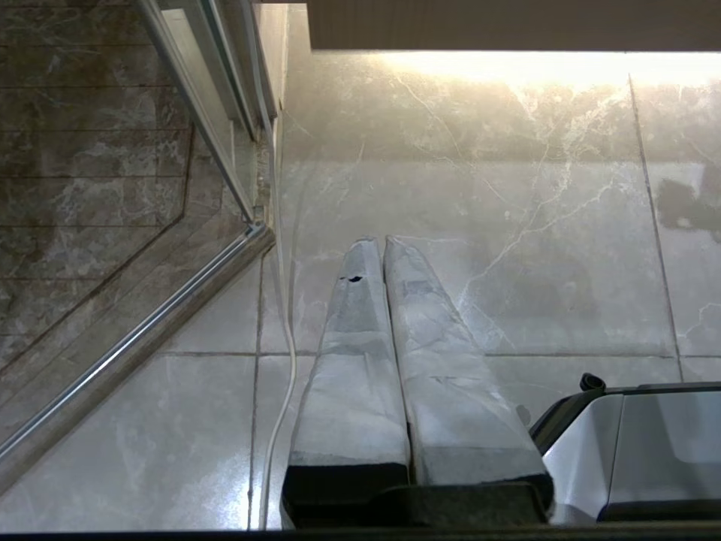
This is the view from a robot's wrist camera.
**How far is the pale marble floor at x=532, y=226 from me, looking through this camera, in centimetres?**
approximately 71.9 centimeters

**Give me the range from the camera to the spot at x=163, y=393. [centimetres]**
approximately 62.5 centimeters

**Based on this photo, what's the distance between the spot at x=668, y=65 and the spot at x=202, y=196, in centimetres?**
approximately 73.1 centimeters

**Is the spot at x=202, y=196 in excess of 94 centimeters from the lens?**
nope

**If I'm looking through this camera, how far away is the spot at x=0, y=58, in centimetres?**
approximately 74.0 centimeters

